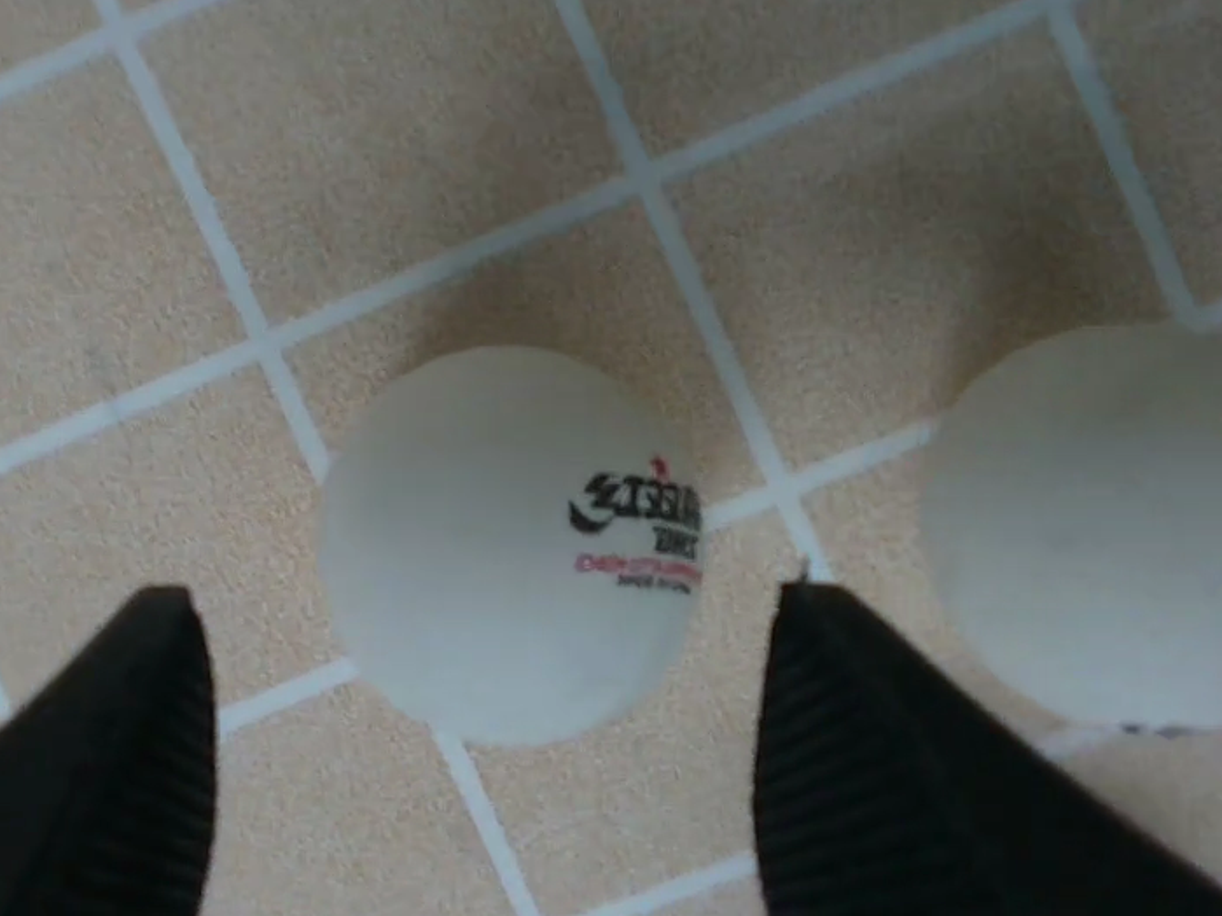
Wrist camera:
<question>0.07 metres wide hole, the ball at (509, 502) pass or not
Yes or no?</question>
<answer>yes</answer>
